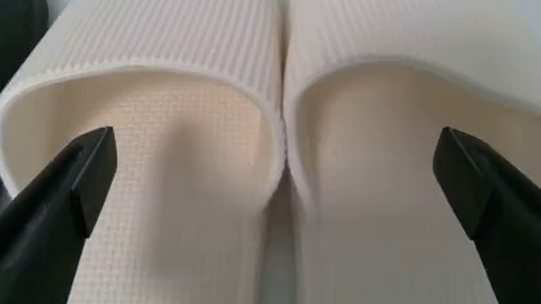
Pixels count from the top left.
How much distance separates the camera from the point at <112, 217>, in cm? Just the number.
18.0
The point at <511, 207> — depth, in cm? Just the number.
9.3
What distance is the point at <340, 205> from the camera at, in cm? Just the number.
19.6
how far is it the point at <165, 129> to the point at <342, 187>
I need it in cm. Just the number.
8.6
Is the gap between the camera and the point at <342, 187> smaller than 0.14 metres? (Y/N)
N
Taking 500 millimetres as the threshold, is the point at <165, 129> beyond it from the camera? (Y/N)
N
